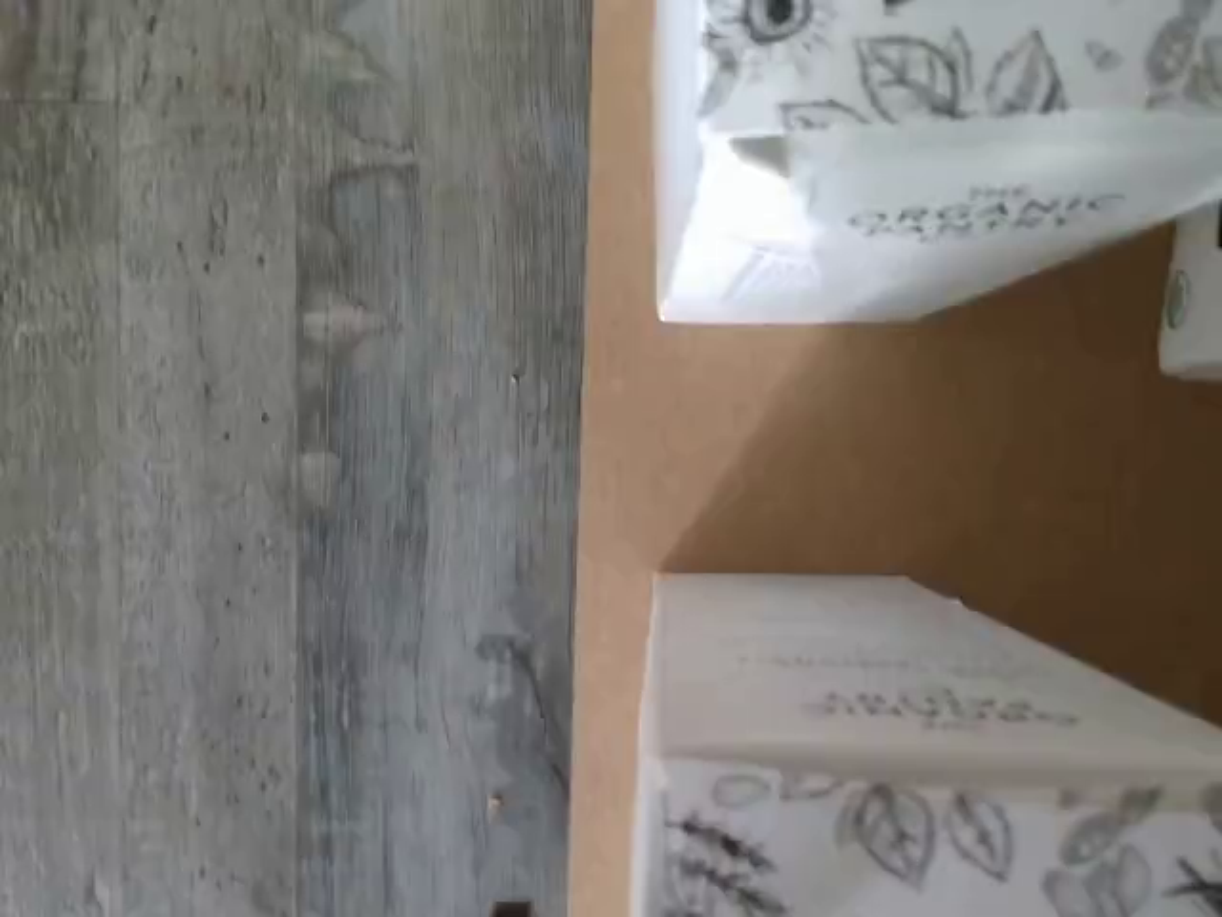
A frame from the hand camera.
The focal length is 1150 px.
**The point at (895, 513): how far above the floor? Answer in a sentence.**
The point at (895, 513) is 7.5 cm above the floor.

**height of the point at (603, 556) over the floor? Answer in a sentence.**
Relative to the floor, the height of the point at (603, 556) is 7.0 cm.

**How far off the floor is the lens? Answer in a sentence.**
The lens's height over the floor is 36.8 cm.

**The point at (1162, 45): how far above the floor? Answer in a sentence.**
The point at (1162, 45) is 26.2 cm above the floor.

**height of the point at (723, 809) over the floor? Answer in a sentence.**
Measured up from the floor, the point at (723, 809) is at 25.8 cm.

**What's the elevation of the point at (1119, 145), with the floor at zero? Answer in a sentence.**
The point at (1119, 145) is 25.6 cm above the floor.

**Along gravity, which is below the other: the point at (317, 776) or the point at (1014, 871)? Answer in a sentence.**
Of the point at (317, 776) and the point at (1014, 871), the point at (317, 776) is lower.

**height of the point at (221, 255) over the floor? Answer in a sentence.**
The point at (221, 255) is 0.0 cm above the floor.

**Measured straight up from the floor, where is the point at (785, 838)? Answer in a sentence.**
Relative to the floor, the height of the point at (785, 838) is 25.9 cm.

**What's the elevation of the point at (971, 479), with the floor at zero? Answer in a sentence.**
The point at (971, 479) is 7.7 cm above the floor.

